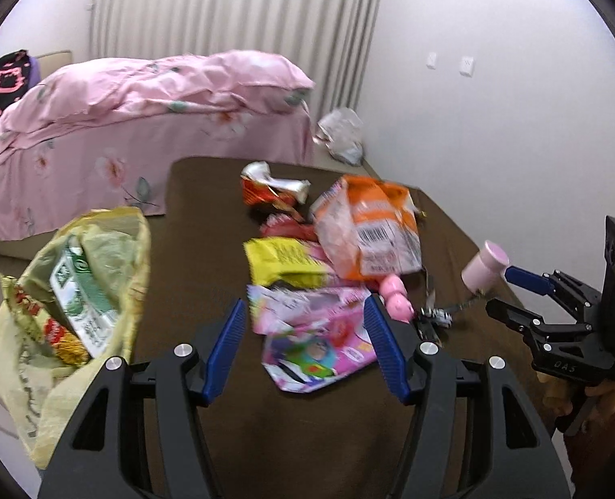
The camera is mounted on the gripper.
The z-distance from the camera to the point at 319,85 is 1.87 meters.
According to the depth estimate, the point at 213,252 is 0.24 meters from the camera.
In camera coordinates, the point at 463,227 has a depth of 0.93 meters.
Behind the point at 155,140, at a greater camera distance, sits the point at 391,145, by 1.05 meters.
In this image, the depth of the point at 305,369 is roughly 0.17 meters.
